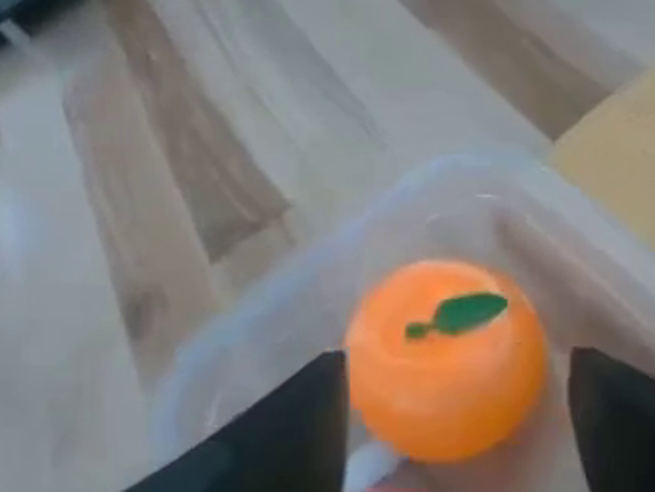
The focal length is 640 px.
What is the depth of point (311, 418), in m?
0.079
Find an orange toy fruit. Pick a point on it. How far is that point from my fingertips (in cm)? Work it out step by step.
Where the fingertips would meet: pixel (462, 373), depth ≈ 10.9 cm
Orange toy fruit: pixel (443, 337), depth ≈ 15.0 cm
Forward = object depth - fingertip depth = 15.0 - 10.9 = 4.1 cm
Right of the fingertips ≈ 0.0 cm
Down from the fingertips ≈ -0.1 cm
Straight-line distance = √(forward² + right² + down²) = √(4.1² + 0.0² + (-0.1)²) = 4.1 cm
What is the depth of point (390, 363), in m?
0.152
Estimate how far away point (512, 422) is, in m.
0.152
